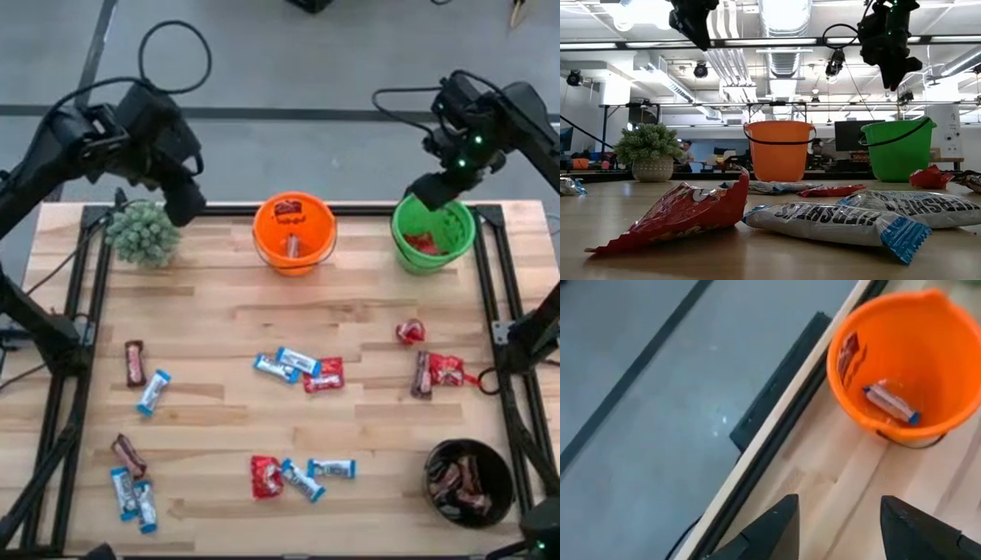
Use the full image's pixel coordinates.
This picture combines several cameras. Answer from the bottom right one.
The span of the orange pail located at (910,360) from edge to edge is 16.8 centimeters.
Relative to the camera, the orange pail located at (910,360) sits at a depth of 41.3 centimeters.
